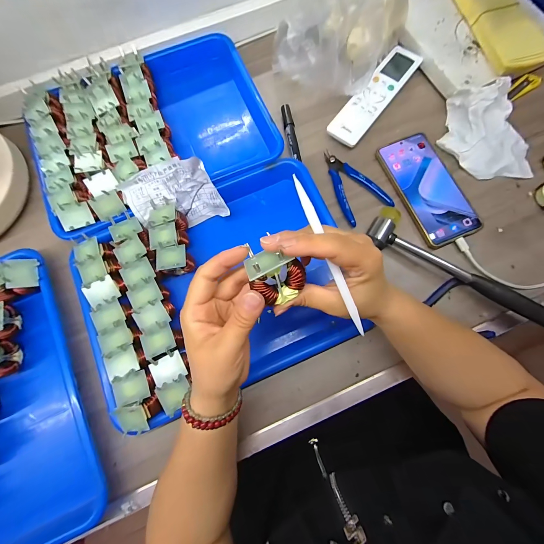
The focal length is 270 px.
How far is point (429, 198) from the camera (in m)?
0.366
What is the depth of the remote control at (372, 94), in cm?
40.4
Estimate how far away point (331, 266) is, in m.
0.201
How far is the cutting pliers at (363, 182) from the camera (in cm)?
38.1
